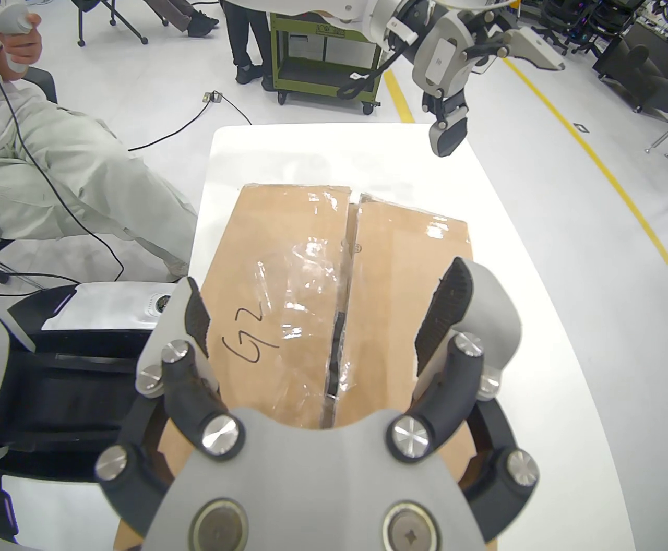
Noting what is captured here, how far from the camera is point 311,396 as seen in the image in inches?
6.98

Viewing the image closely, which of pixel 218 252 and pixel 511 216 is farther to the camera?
pixel 511 216

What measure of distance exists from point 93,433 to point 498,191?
74.36 inches

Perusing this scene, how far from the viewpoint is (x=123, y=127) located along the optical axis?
4.575 feet

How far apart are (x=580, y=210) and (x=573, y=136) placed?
2.681 ft

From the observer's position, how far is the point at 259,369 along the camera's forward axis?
0.607 ft

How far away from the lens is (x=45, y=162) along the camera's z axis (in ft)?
1.606

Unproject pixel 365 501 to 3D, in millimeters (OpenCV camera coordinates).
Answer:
(9, 47, 48)

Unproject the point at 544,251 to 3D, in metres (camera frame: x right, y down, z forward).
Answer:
(1.128, -0.079, 1.188)

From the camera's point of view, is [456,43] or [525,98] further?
[525,98]

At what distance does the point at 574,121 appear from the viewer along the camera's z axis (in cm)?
178.7

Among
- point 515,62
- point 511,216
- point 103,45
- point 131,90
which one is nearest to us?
point 511,216

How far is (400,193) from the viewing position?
0.487 m

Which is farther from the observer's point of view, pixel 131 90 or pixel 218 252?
pixel 131 90

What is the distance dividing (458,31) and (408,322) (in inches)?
10.36

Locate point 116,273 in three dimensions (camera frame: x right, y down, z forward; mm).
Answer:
(-840, 25, 1009)

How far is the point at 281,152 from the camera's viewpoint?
0.533 meters

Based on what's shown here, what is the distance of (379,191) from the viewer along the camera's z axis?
48.9cm

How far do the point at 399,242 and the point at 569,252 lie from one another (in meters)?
1.545

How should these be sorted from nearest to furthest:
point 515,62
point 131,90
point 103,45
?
1. point 131,90
2. point 103,45
3. point 515,62

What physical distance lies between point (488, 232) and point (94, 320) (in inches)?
34.64

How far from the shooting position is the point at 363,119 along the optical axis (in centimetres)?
153.6

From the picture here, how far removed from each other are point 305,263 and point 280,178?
334mm
